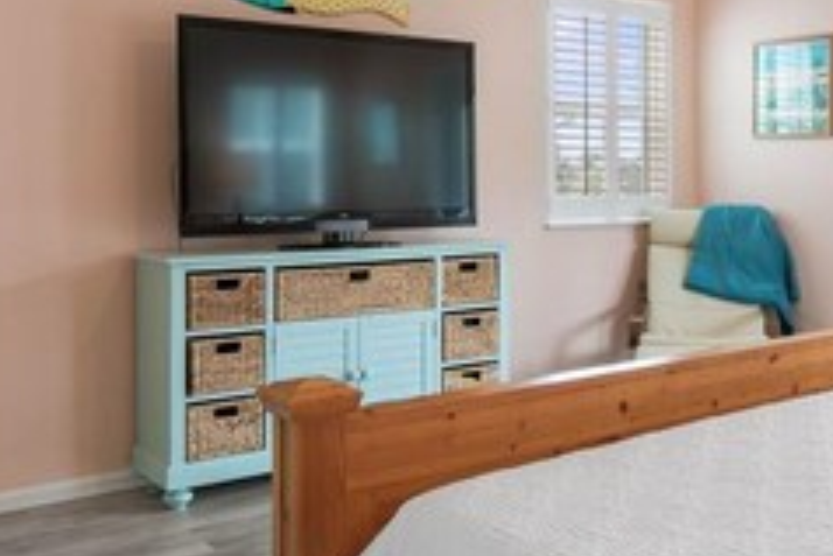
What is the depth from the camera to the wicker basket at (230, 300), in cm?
341.6
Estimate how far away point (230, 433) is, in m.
3.438
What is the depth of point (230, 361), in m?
3.416
